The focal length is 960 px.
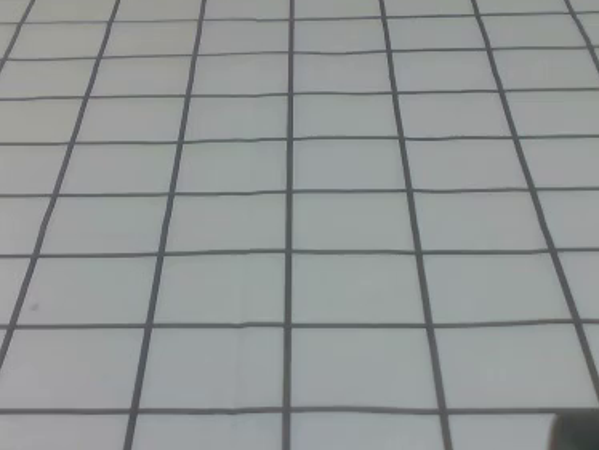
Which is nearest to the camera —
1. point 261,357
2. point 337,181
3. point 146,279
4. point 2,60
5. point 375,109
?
point 261,357

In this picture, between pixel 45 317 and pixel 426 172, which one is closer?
pixel 45 317

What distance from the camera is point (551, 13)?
1.669 feet

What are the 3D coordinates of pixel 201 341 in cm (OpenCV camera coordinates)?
(-3.3, 3.9, 31.7)

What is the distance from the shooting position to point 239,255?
1.163ft

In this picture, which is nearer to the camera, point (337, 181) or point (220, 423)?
point (220, 423)

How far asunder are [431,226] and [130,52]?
0.20 meters

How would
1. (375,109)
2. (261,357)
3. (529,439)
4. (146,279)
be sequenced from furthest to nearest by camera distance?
(375,109), (146,279), (261,357), (529,439)

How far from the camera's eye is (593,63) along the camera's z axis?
0.47 metres

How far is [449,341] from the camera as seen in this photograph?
0.32 metres

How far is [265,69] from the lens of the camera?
46.8 centimetres

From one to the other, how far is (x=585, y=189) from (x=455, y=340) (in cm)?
10.3

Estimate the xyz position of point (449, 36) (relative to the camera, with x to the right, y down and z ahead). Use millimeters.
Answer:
(73, -92, 491)

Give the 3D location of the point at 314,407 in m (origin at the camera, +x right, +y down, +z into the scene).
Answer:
(0.005, 0.056, 0.293)

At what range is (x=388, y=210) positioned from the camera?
0.38m

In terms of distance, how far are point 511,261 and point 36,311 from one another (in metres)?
0.17

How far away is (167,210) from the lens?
377 millimetres

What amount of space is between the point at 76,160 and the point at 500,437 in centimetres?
21.5

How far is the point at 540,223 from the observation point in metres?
0.37

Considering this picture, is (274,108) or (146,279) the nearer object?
(146,279)

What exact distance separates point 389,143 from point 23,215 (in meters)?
0.15

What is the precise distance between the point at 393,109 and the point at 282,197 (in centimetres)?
8.2

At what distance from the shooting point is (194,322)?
1.065 feet
